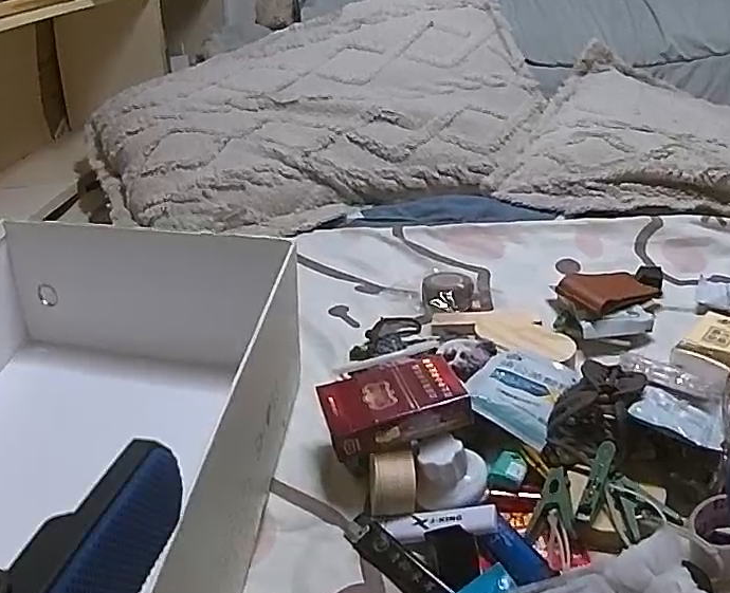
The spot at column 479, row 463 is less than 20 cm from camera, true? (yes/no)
no
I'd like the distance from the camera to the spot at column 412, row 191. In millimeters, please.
about 834 mm
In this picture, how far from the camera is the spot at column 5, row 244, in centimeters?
about 48.9 cm
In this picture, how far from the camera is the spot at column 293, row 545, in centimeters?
about 36.6 cm
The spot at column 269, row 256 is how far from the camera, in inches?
about 18.6 in
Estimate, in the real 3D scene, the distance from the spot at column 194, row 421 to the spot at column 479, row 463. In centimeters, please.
about 20.7 cm
